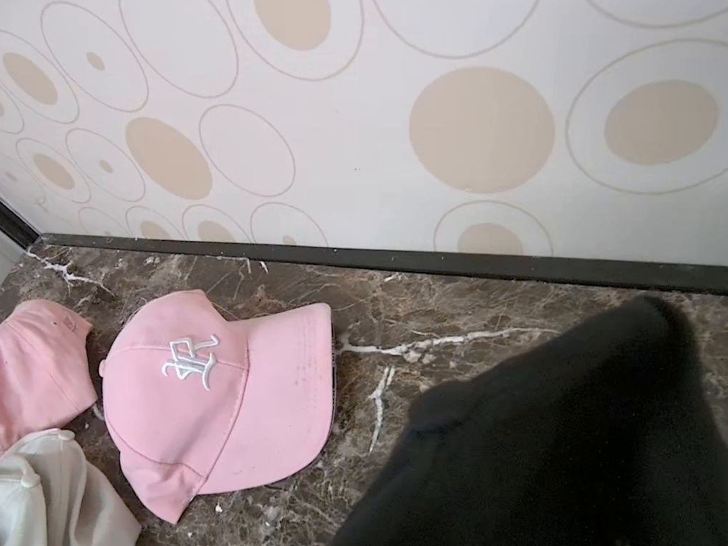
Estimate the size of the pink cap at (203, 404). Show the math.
Real span ≈ 18.6 cm
Opposite edges: (105, 408), (331, 401)
Apparent span = sqrt((331 - 105)^2 + (408 - 401)^2) = 226 px
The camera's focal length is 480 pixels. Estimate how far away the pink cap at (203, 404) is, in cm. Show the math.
Depth = focal length * real span / apparent span = 480 * 18.6 / 226 = 39.5 cm
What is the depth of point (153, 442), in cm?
38.7
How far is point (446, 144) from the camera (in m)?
0.379
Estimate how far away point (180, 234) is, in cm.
65.6
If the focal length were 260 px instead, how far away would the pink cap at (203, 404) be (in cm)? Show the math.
Depth = focal length * real span / apparent span = 260 * 18.6 / 226 = 21.4 cm
